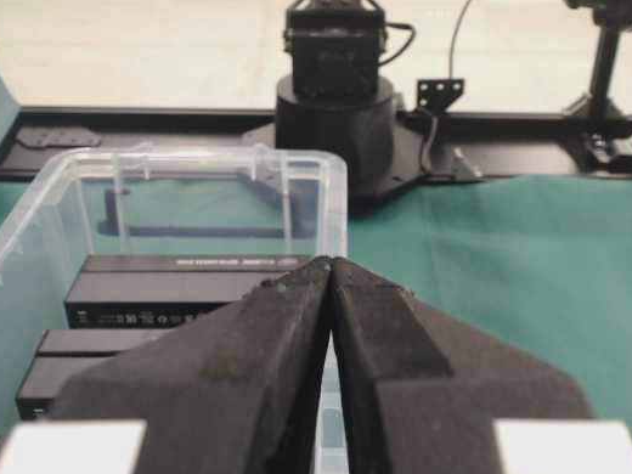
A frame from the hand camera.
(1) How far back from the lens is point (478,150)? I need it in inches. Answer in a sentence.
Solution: As far as I can tell, point (478,150) is 34 in from the camera.
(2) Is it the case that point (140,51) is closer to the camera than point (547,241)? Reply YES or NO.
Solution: NO
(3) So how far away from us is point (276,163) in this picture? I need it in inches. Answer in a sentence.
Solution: Point (276,163) is at a depth of 20 in.
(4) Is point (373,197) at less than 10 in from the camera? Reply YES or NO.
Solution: NO
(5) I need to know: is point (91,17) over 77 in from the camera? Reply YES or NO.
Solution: YES
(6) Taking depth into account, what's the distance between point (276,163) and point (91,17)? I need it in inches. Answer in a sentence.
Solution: Measured in 3D, the distance from point (276,163) to point (91,17) is 116 in.
